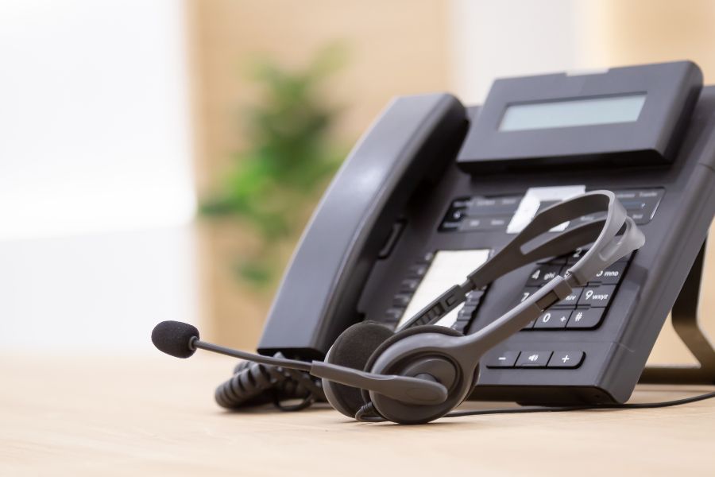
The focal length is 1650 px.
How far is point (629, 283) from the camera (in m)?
0.923
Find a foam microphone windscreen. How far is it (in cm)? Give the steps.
Location: (174, 338)
Edge pixels: (152, 333), (197, 338)
Span in pixels = sqrt((197 - 152)^2 + (338 - 333)^2) = 45 px
Actual span ≈ 2.4 cm
Distance = focal length * actual span / span in pixels = 1650 * 2.4 / 45 = 88.0 cm
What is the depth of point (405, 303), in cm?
103.2
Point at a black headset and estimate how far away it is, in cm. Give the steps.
Location: (434, 350)
Edge pixels: (171, 354), (640, 234)
Span in pixels = sqrt((640 - 171)^2 + (354 - 234)^2) = 484 px
Actual span ≈ 25.6 cm
Distance = focal length * actual span / span in pixels = 1650 * 25.6 / 484 = 87.3 cm
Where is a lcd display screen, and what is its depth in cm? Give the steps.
Location: (572, 112)
Edge pixels: (502, 120), (642, 106)
Span in pixels = sqrt((642 - 502)^2 + (120 - 106)^2) = 141 px
Actual span ≈ 9.0 cm
Distance = focal length * actual span / span in pixels = 1650 * 9.0 / 141 = 105.3 cm
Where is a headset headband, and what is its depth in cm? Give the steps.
Location: (546, 250)
Edge pixels: (400, 328), (627, 216)
Span in pixels = sqrt((627 - 400)^2 + (328 - 216)^2) = 253 px
Actual span ≈ 14.8 cm
Distance = focal length * actual span / span in pixels = 1650 * 14.8 / 253 = 96.5 cm
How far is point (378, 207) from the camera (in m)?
1.091
